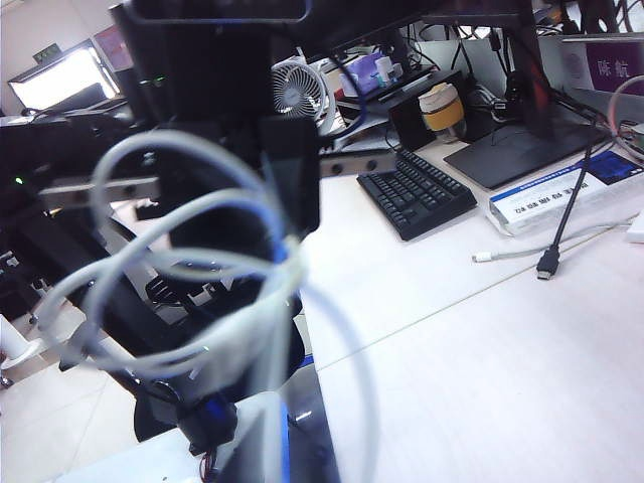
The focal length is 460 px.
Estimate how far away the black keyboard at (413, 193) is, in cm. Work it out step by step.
Physical size ≈ 13.2 cm
Opposite edges: (384, 212), (445, 173)
Size in the image = √((445 - 384)² + (212 - 173)²) = 72 px
Distance = focal length × physical size / size in the image = 460 × 13.2 / 72 = 84.3 cm
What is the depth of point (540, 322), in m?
0.497
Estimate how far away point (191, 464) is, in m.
0.541
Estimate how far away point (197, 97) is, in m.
0.200
